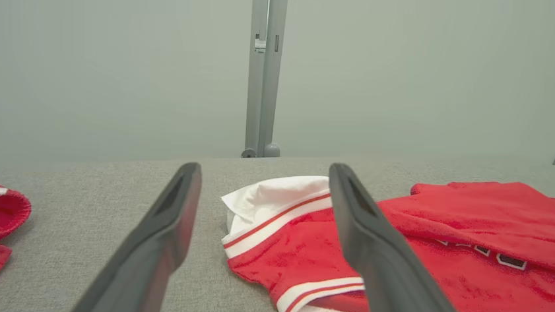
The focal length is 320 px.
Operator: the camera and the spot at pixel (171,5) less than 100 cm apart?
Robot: yes
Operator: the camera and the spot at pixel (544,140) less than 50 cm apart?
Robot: no
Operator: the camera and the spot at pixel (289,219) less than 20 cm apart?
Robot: no
